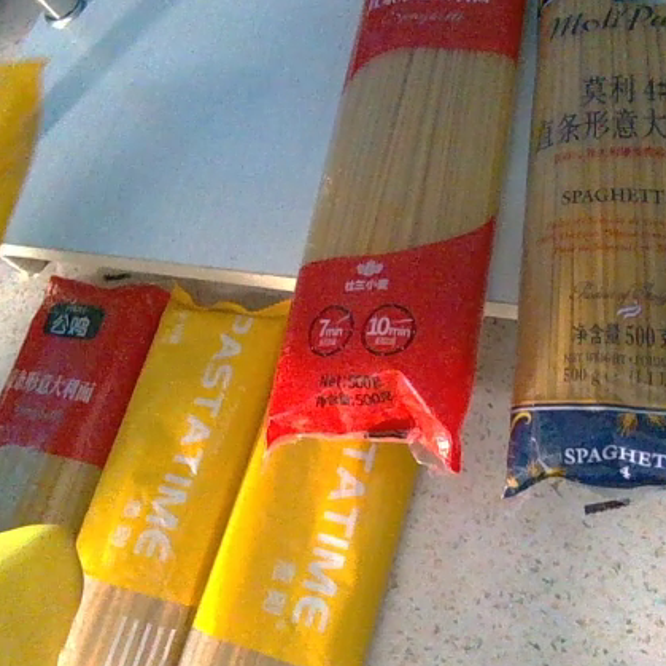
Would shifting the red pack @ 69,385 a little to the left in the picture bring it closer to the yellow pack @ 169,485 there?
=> no
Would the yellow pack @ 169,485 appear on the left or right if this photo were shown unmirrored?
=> left
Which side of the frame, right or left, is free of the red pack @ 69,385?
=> right
